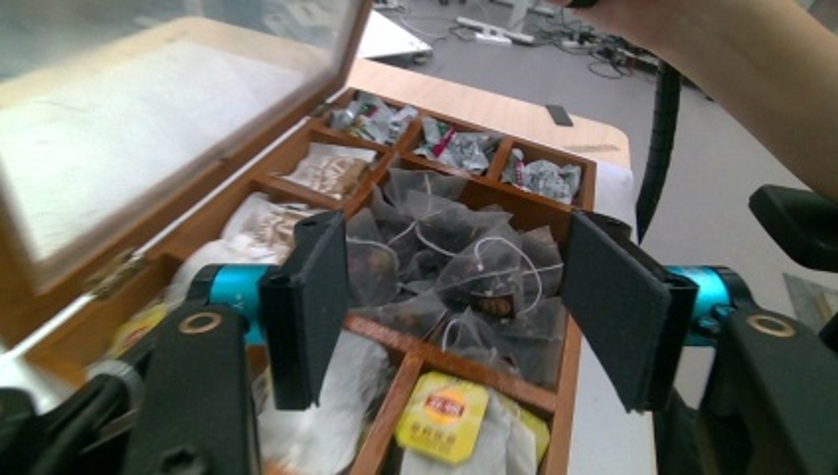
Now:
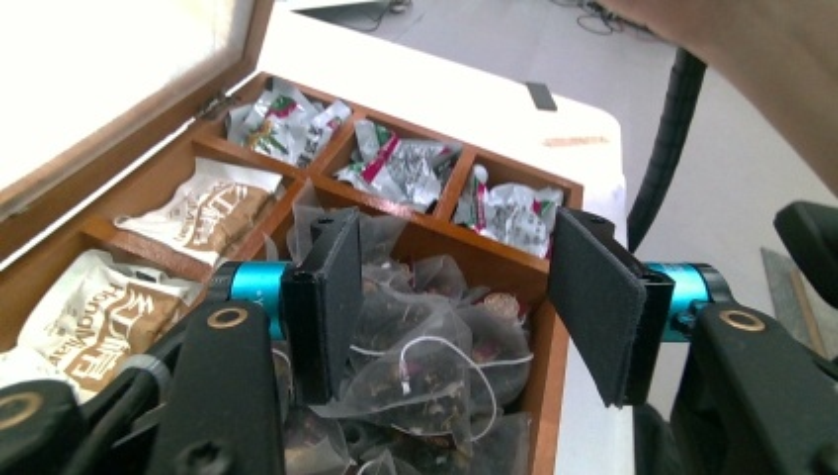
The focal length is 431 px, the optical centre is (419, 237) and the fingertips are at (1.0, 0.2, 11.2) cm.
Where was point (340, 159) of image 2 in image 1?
[413, 144]
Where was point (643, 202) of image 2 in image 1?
[645, 196]
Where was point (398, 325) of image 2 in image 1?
[469, 235]
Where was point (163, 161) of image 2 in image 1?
[293, 141]
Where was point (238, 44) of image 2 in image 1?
[334, 70]
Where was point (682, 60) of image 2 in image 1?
[661, 82]
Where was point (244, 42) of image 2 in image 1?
[339, 68]
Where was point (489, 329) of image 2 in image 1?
[532, 247]
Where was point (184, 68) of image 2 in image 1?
[299, 84]
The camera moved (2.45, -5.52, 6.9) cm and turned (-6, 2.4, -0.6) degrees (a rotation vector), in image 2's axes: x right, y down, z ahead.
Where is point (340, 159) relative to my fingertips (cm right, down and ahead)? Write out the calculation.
In image 1: (413, 144)
Lens distortion: small
With the camera's turn undone = (413, 144) rotated by (6, -2.4, 0.6) degrees = (396, 95)
Disparity in y = 95 - 159 = -64 px
Pixels from centre = 95 - 237 = -142 px
Depth = (focal length × move down - pixels from centre × move ahead) / disparity = (431 × (-5.52) - (-142) × 6.9) / (-64) = (-2379.12 - (-979.8)) / (-64) = -1399.32 / (-64) = 21.9 cm
Right of the camera = (x - centre x) × depth / focal length = (340 - 419) × 21.9 / 431 = -4.0 cm
Down from the camera = (y - centre y) × depth / focal length = (159 - 237) × 21.9 / 431 = -4.0 cm
Offset = (right, down, depth) - fingertips = (-4.0, -4.0, 21.9) - (1.0, 0.2, 11.2) = (-5.0, -4.2, 10.7) cm
Would the fingertips close on that exact spot? no
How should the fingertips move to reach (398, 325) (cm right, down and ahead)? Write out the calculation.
In image 1: (469, 235)
Lens distortion: small
With the camera's turn undone = (469, 235) rotated by (6, -2.4, 0.6) degrees = (451, 190)
Disparity in y = 190 - 325 = -135 px
Pixels from centre = 190 - 237 = -47 px
Depth = (focal length × move down - pixels from centre × move ahead) / disparity = (431 × (-5.52) - (-47) × 6.9) / (-135) = (-2379.12 - (-324.3)) / (-135) = -2054.82 / (-135) = 15.2 cm
Right of the camera = (x - centre x) × depth / focal length = (398 - 419) × 15.2 / 431 = -0.7 cm
Down from the camera = (y - centre y) × depth / focal length = (325 - 237) × 15.2 / 431 = 3.1 cm
Offset = (right, down, depth) - fingertips = (-0.7, 3.1, 15.2) - (1.0, 0.2, 11.2) = (-1.7, 2.9, 4.0) cm
Would the fingertips close on that exact spot? no
